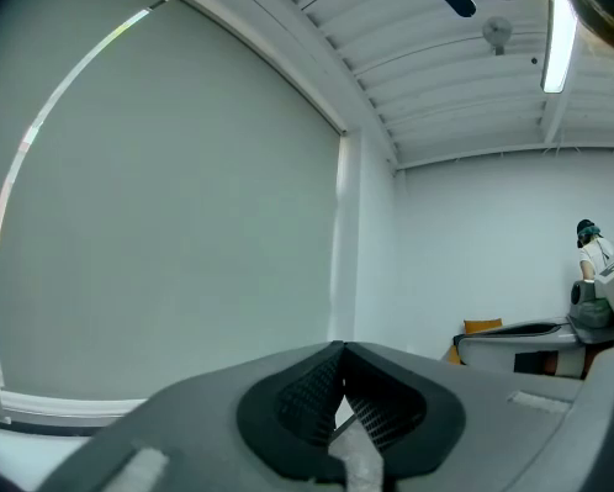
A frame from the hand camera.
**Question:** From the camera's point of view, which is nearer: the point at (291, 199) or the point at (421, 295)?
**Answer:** The point at (291, 199).

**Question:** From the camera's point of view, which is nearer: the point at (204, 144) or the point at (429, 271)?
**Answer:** The point at (204, 144).

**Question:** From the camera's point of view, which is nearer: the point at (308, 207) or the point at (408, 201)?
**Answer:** The point at (308, 207).

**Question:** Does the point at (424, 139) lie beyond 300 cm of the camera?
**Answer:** No.

